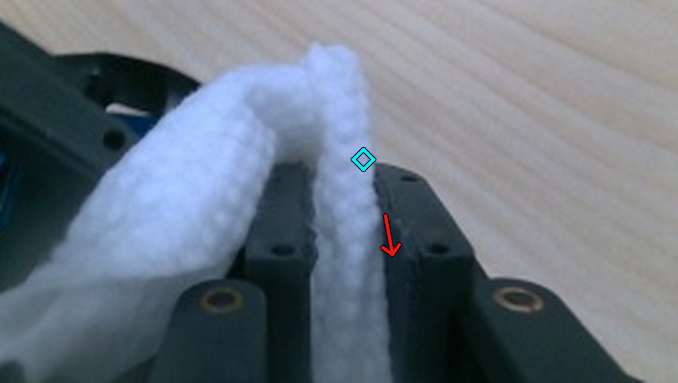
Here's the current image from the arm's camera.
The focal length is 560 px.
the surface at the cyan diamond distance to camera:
8.6 cm
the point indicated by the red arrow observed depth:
7.6 cm
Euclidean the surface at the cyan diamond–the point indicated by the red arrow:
1.7 cm
